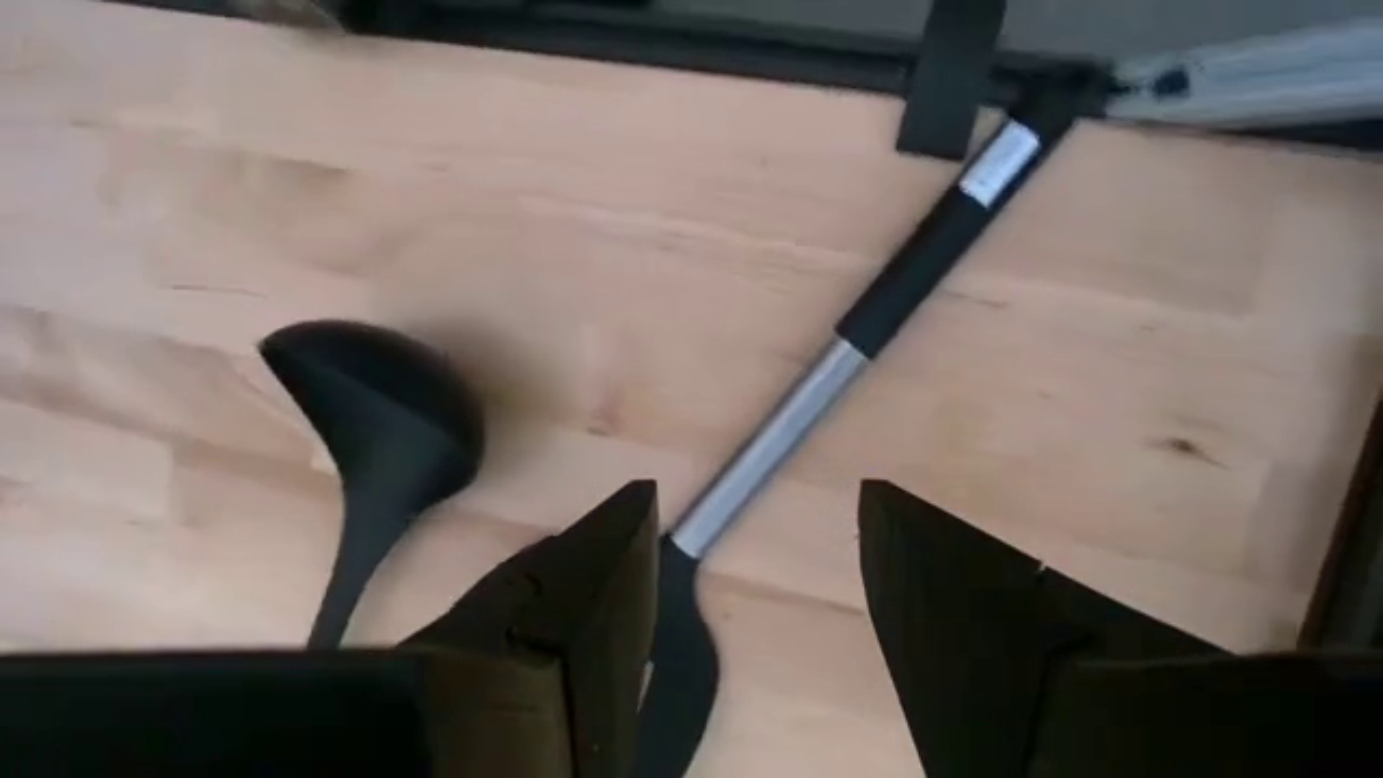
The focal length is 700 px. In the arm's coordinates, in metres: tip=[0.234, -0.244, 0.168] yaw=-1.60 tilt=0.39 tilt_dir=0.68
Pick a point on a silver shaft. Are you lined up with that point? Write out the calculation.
Silver shaft: pixel (828, 379)
Where the gripper would land: (840, 419)
Offset right in the picture ≈ -0.003 m
Offset up in the picture ≈ 0.016 m
Picture right, in the arm's axes = (cos(yaw), sin(yaw)) = (cos(-1.60), sin(-1.60)) = (-0.029, -1.000)
Picture up, in the arm's axes = (-sin(yaw), cos(yaw)) = (1.000, -0.029)
Move = offset right × picture right + offset up × picture up = -0.003 × (-0.029, -1.000) + 0.016 × (1.000, -0.029) = (0.016, 0.003) m
Target = tip + move = (0.234, -0.244) + (0.016, 0.003) = (0.250, -0.241) m
Length of the move = √(0.016² + 0.003²) = 0.016 m
Lined up (within 0.02 m)? 0.016 < 0.02, so yes
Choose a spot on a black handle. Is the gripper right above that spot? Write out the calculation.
Black handle: pixel (1040, 119)
Where the gripper would land: (840, 419)
Offset right in the picture ≈ 0.070 m
Offset up in the picture ≈ 0.108 m
Picture right, in the arm's axes = (cos(yaw), sin(yaw)) = (cos(-1.60), sin(-1.60)) = (-0.029, -1.000)
Picture up, in the arm's axes = (-sin(yaw), cos(yaw)) = (1.000, -0.029)
Move = offset right × picture right + offset up × picture up = 0.070 × (-0.029, -1.000) + 0.108 × (1.000, -0.029) = (0.106, -0.073) m
Target = tip + move = (0.234, -0.244) + (0.106, -0.073) = (0.340, -0.317) m
Length of the move = √(0.106² + (-0.073)²) = 0.129 m
Lined up (within 0.02 m)? 0.129 ≥ 0.02, so no
